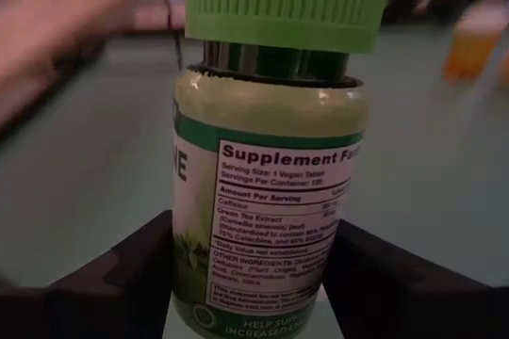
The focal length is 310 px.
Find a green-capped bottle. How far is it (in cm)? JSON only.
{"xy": [272, 104], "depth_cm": 5.9}
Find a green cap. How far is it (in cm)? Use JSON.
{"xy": [319, 24], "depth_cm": 5.7}
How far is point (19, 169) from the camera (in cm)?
39.9
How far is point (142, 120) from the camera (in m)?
0.42
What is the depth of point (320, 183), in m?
0.07
